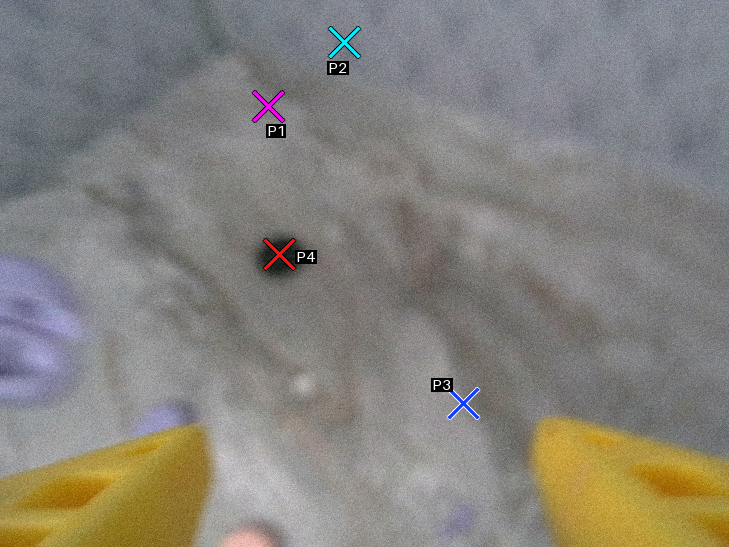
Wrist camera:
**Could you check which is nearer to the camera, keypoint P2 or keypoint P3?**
Keypoint P3.

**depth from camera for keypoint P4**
~47.7 centimetres.

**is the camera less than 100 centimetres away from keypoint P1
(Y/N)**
Y.

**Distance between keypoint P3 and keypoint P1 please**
~52.2 centimetres.

